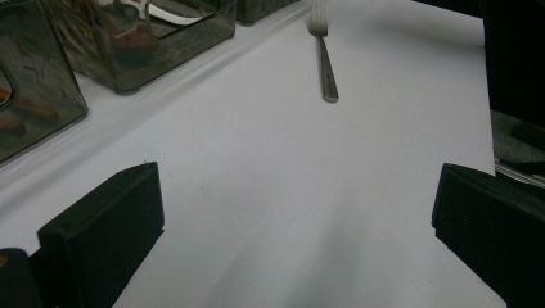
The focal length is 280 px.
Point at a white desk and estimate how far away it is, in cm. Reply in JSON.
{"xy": [270, 193], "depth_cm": 16.5}
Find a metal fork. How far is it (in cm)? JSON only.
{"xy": [324, 58], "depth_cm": 28.3}
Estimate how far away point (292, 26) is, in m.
0.338
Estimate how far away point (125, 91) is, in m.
0.207
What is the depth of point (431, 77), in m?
0.290
